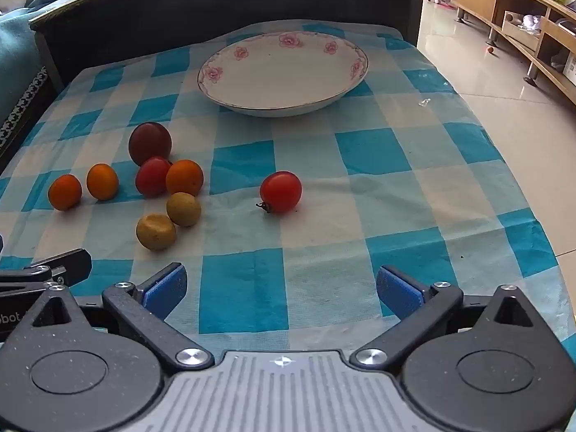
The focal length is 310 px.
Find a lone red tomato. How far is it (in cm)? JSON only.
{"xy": [280, 192], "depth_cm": 21.3}
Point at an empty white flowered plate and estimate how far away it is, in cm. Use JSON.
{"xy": [283, 76], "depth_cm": 34.1}
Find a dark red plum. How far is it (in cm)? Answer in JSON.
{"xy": [150, 142], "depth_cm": 24.9}
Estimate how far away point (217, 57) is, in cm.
34.0
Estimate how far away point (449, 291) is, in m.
0.080
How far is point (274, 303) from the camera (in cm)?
18.0
